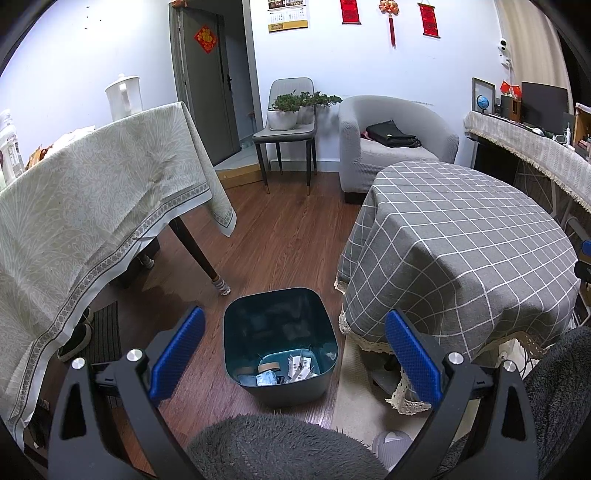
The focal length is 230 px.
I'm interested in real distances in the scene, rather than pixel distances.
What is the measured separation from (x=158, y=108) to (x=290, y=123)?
3.827 ft

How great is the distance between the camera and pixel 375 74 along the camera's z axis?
50.30 inches

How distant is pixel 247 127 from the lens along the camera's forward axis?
2946 mm

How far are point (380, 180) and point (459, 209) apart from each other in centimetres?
15.8

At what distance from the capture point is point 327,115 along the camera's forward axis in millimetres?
1584

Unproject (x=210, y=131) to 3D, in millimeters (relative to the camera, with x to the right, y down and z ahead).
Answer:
(-952, -1293, 2244)

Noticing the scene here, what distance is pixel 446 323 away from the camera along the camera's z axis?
8.61 inches

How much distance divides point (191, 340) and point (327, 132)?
187.2 cm

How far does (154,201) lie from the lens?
453 mm

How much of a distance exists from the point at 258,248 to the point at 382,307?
2.828 ft

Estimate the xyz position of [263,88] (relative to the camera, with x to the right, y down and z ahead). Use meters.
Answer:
(-0.248, -1.293, 1.541)

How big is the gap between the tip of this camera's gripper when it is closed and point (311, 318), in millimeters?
472

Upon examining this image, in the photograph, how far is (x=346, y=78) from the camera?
4.448 ft

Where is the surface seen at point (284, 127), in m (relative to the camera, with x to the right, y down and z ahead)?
(-0.064, -0.799, 1.399)

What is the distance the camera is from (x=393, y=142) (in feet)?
3.89

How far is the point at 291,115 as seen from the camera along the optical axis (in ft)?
4.42

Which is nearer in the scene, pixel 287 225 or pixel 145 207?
pixel 145 207

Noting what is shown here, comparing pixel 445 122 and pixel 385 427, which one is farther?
pixel 445 122

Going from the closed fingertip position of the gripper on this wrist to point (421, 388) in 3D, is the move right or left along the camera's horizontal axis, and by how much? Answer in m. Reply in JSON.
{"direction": "right", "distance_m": 0.050}

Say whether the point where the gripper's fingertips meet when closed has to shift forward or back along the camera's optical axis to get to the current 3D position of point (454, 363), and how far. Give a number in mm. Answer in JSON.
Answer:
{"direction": "back", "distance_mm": 70}

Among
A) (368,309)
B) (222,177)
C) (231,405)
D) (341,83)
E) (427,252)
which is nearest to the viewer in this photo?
(427,252)

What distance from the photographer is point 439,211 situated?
30.1 centimetres

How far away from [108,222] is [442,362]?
1.625 ft

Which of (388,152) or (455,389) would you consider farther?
(388,152)

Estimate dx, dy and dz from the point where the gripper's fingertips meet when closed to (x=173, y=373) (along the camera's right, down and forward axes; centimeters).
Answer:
(-4.8, 1.7, -5.9)

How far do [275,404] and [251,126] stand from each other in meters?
3.39

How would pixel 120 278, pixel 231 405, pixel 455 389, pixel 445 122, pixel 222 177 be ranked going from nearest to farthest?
pixel 455 389 → pixel 231 405 → pixel 120 278 → pixel 445 122 → pixel 222 177
